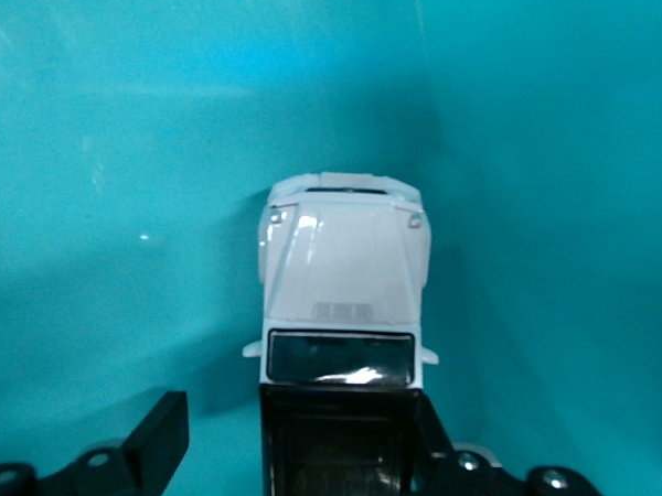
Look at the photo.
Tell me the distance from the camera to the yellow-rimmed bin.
I don't see a yellow-rimmed bin.
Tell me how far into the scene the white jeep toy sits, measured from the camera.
about 4.8 inches
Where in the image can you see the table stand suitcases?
I can't find the table stand suitcases in this picture.
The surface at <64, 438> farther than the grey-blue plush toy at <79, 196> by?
I don't see any grey-blue plush toy in this image.
